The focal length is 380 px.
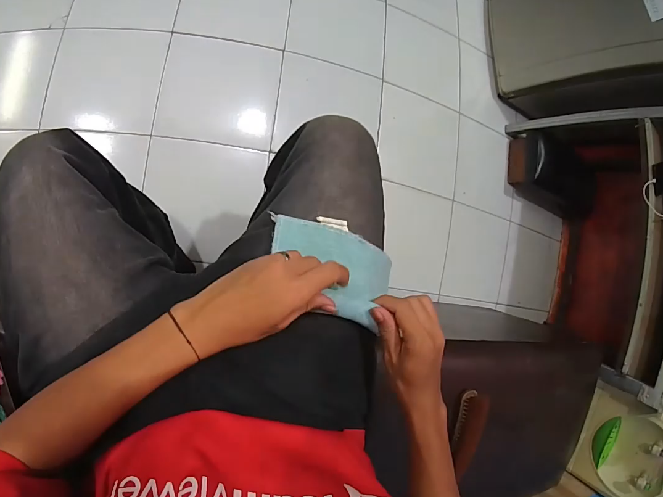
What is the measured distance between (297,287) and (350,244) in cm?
10.3

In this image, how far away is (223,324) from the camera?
285 millimetres

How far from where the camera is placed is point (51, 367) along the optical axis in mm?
266

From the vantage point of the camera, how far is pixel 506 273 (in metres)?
1.347

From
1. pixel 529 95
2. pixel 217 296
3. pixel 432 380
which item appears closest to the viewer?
pixel 217 296

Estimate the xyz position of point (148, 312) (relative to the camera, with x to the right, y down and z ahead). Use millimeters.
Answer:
(-173, 59, 326)

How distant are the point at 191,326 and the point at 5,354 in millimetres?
257

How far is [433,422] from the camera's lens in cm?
35.3

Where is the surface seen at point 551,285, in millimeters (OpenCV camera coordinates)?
(997, 124, 1487)

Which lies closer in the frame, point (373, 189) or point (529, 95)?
point (373, 189)

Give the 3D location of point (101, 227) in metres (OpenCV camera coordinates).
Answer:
(-0.236, -0.028, 0.342)

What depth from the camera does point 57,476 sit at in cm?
19.4

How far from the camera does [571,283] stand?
4.468 feet

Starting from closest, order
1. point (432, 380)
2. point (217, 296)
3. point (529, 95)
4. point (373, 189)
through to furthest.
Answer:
point (217, 296), point (432, 380), point (373, 189), point (529, 95)

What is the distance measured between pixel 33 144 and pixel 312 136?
343 millimetres

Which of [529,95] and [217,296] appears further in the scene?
[529,95]

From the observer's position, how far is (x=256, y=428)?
27.8cm

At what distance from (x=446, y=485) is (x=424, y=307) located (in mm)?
195

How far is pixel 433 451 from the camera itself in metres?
0.346

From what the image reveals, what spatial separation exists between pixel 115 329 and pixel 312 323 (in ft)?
0.607

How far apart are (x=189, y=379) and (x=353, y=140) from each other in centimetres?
33.9

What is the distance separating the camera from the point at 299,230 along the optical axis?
1.271ft

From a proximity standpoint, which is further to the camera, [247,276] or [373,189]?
[373,189]
